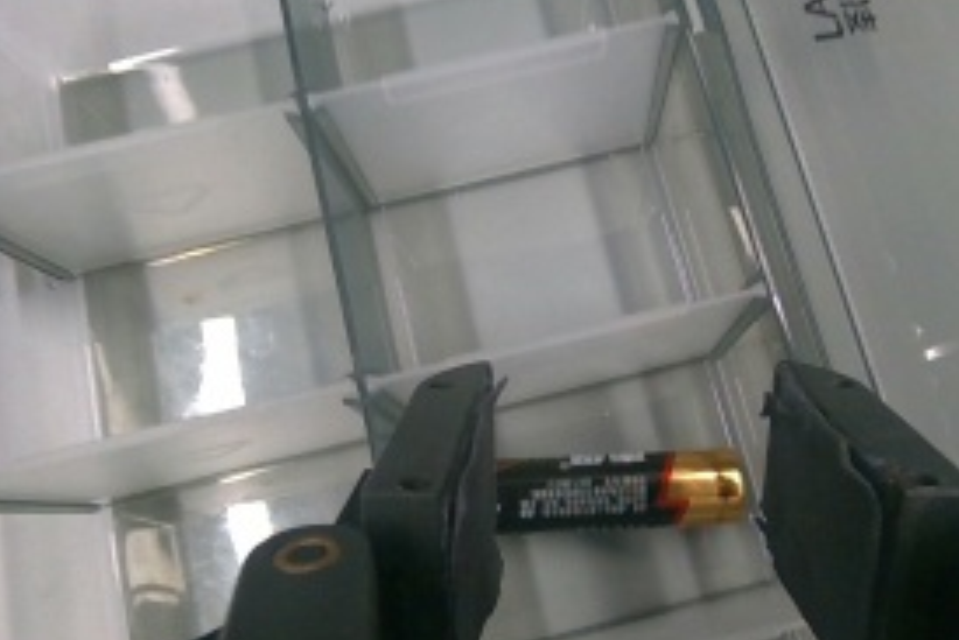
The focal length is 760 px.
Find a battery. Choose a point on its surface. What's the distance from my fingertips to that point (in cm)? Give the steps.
Where the fingertips would meet: pixel (625, 418), depth ≈ 11.2 cm
Battery: pixel (621, 487), depth ≈ 14.2 cm
Forward = object depth − fingertip depth = 14.2 − 11.2 = 3.0 cm
Right of the fingertips ≈ 0.2 cm
Down from the fingertips ≈ 1.5 cm
Distance = √(forward² + right² + down²) = √(3.0² + 0.2² + 1.5²) = 3.4 cm
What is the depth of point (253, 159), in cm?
13.3
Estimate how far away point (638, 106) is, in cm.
14.7
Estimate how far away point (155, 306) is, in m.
0.16
